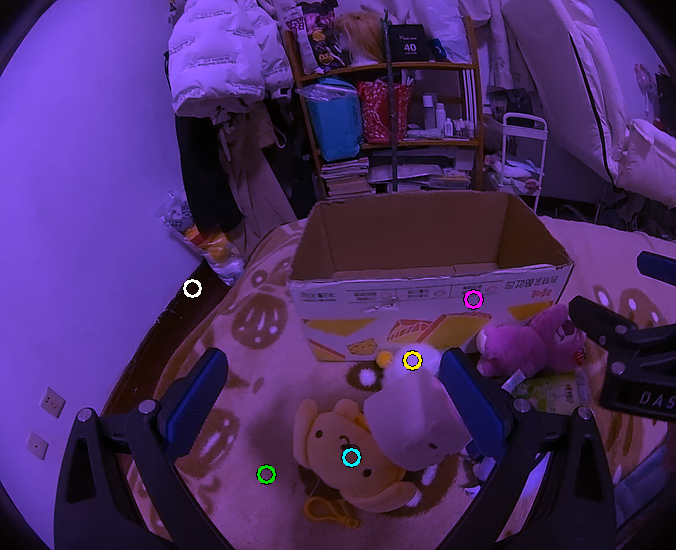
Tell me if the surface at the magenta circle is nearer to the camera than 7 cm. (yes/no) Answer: No.
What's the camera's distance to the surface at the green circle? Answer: Roughly 18.1 cm.
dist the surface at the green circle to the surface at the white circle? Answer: Approximately 111.2 cm.
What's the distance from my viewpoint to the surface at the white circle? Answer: Estimated at 110.4 cm.
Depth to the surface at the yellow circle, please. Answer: Estimated at 19.4 cm.
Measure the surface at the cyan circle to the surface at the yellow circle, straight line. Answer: Just about 9.0 cm.
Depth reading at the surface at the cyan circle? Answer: Looks like 15.4 cm.
